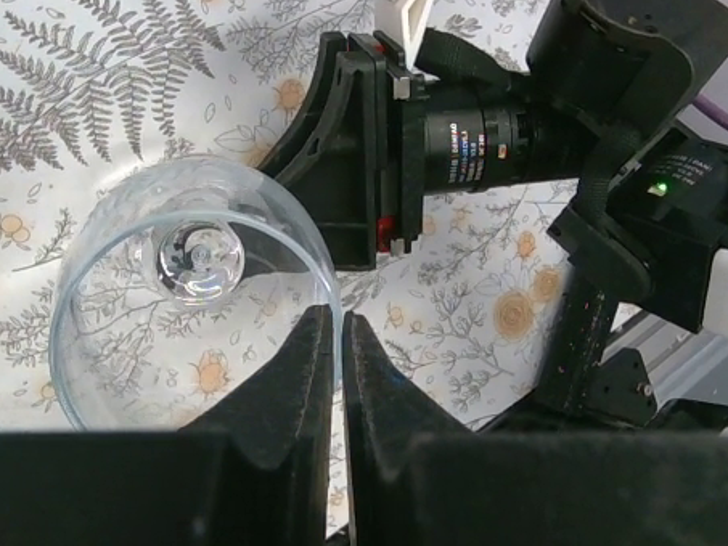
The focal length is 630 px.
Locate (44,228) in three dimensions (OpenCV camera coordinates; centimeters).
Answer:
(-17.6, -2.4, 33.9)

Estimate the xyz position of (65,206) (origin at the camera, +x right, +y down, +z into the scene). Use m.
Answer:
(-0.166, -0.037, 0.343)

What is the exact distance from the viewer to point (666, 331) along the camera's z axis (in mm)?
589

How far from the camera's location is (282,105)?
400mm

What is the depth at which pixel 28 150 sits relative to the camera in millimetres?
332

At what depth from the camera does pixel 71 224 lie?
1.133ft

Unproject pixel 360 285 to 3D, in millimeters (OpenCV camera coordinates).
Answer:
(-3, 8, 434)

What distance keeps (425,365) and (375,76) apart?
0.851ft

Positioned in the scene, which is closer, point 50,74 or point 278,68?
point 50,74

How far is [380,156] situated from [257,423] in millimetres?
201

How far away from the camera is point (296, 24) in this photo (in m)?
0.40

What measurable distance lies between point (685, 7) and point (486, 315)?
0.29 m

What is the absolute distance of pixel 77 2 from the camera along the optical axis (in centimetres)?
33.9

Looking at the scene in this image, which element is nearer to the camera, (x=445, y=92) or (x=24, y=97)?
(x=445, y=92)

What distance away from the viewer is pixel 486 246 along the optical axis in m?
0.48

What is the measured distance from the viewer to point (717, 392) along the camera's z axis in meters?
0.63

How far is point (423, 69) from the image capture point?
0.28 m

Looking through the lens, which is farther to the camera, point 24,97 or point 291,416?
point 24,97

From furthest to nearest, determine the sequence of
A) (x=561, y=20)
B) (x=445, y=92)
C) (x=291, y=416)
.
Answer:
(x=445, y=92) → (x=561, y=20) → (x=291, y=416)

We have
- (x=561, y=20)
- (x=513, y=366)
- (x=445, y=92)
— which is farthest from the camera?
(x=513, y=366)

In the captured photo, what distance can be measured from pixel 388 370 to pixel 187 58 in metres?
0.32

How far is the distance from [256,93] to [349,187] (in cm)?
14.7

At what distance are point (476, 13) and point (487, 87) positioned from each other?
0.745 ft
